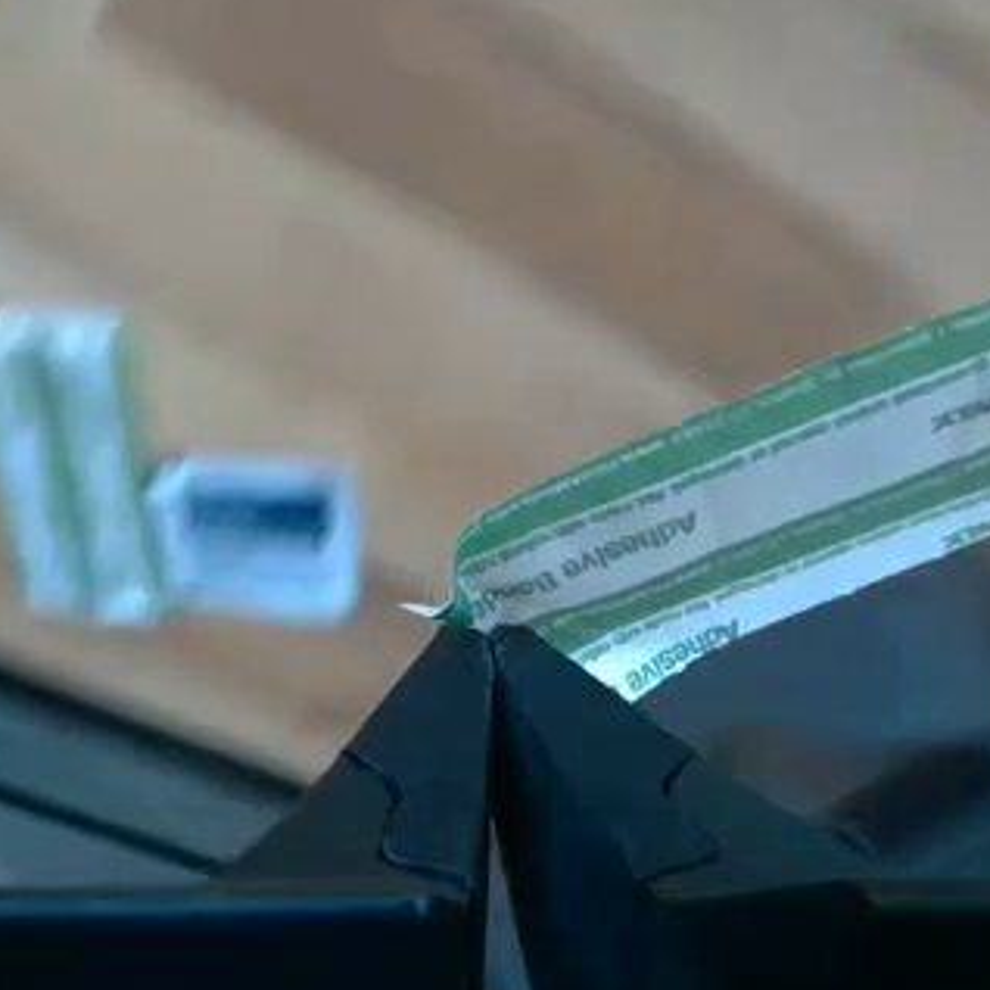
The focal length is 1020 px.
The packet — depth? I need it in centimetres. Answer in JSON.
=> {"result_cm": 27.8}
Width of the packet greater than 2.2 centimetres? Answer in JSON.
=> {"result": true}
